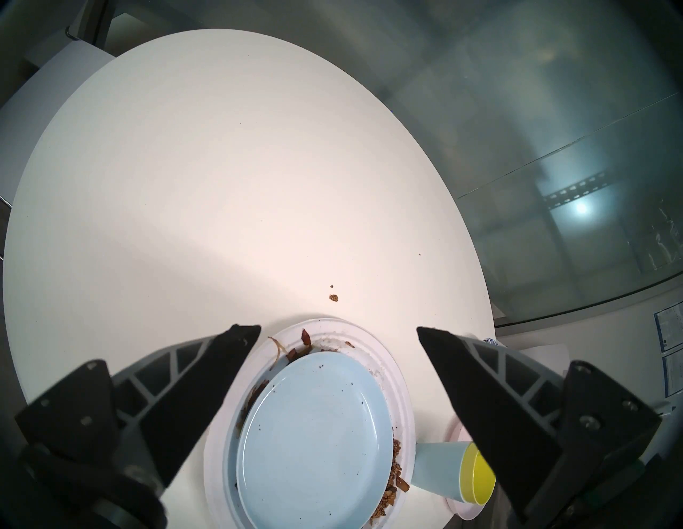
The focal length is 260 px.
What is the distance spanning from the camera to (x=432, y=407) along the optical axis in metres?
0.38

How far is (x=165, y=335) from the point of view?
187 mm

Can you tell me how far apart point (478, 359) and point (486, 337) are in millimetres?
636

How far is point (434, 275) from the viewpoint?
51.5 centimetres

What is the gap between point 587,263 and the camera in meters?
1.08

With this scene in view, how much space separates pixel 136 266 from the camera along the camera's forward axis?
0.614 feet

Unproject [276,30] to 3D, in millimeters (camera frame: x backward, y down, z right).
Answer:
(-634, -660, -182)

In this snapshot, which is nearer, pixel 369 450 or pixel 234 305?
pixel 234 305

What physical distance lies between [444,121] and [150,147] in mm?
805

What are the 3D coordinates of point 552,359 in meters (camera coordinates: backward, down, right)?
(-1.398, 0.590, 1.304)

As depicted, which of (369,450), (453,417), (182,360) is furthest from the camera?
(453,417)

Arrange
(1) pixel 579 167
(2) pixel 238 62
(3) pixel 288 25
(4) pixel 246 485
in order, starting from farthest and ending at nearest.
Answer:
(1) pixel 579 167, (3) pixel 288 25, (2) pixel 238 62, (4) pixel 246 485

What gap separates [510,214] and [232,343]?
45.54 inches

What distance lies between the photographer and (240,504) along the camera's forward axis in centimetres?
16.7

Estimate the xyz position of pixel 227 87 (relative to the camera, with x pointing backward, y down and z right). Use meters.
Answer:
(-0.308, -0.230, -0.146)

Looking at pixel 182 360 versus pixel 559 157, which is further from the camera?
pixel 559 157

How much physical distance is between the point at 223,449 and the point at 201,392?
5.90 inches

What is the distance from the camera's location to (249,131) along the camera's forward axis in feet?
1.01

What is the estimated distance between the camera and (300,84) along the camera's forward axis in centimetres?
41.8

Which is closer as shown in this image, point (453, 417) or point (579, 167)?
point (453, 417)

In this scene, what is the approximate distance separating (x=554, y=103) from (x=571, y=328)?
1514 millimetres

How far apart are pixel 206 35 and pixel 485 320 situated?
0.81 m

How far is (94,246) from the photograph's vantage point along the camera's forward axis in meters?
0.17
